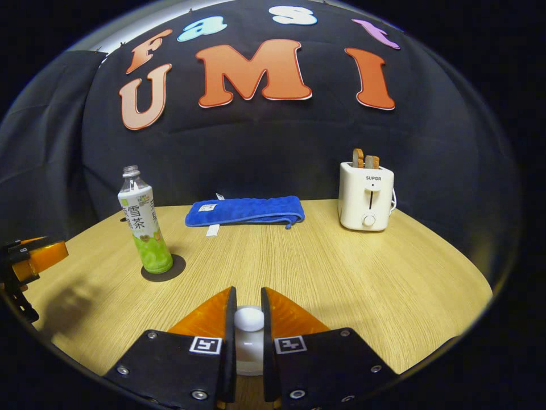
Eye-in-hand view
the spot at [375, 141] depth estimate ... 67 cm.
the spot at [225, 333] z distance from camera ... 8 cm.
measured depth of the spot at [305, 238] ... 48 cm.
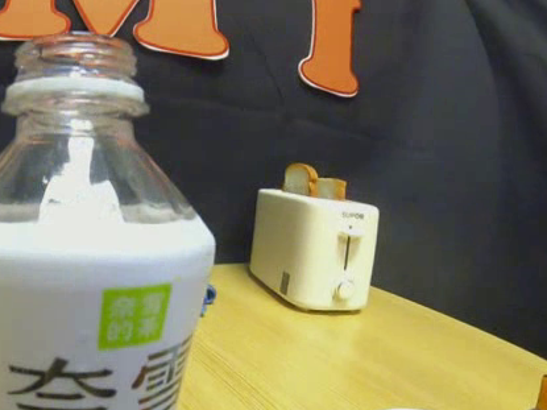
the spot at [361, 69] depth estimate ... 91 cm.
the spot at [82, 252] z distance from camera ... 7 cm.
measured depth of the spot at [372, 41] ... 93 cm.
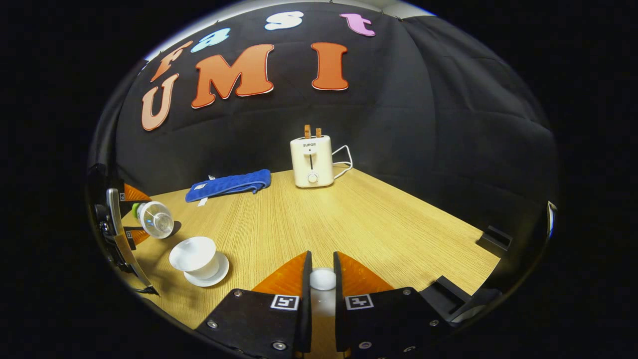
the spot at [235, 200] depth estimate ... 52 cm.
the spot at [280, 296] z distance from camera ... 7 cm.
measured depth of the spot at [445, 173] ... 63 cm.
